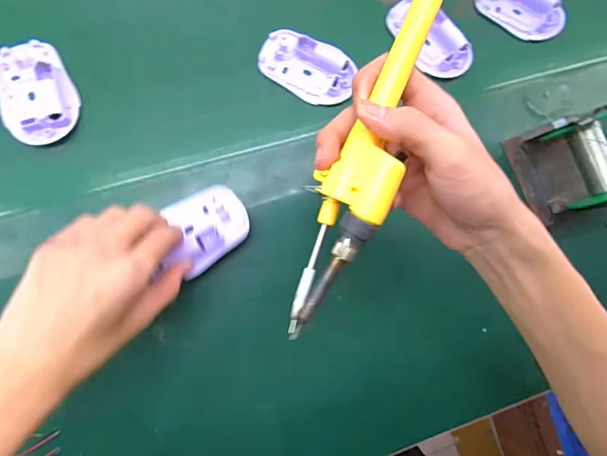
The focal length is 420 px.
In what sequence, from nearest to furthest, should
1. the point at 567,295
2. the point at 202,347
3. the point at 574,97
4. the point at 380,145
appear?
the point at 380,145
the point at 567,295
the point at 202,347
the point at 574,97

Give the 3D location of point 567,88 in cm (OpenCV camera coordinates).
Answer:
(27.7, -14.6, 41.3)

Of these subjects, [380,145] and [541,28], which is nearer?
[380,145]

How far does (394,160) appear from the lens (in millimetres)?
220

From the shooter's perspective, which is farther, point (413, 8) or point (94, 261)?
point (94, 261)

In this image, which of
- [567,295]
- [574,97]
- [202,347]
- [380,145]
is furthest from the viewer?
[574,97]

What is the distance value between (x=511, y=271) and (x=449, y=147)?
100 mm

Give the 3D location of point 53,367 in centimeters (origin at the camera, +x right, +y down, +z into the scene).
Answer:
(-14.5, 8.1, 25.5)

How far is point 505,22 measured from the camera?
1.382ft

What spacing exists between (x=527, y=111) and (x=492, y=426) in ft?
3.202

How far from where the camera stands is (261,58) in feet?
1.315

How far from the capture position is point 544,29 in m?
0.418

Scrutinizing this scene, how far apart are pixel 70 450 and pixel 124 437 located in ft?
0.133

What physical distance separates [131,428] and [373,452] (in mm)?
212

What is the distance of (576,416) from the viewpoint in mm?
297

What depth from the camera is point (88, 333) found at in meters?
0.263

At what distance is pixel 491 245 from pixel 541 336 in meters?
0.084

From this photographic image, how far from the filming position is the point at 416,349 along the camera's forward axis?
1.328 feet

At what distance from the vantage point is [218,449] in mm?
369

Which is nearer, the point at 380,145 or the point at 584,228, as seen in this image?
the point at 380,145

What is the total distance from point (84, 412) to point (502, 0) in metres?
0.562

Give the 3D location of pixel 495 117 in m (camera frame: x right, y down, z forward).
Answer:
(0.213, -0.123, 0.444)

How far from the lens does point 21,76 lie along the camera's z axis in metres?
0.384
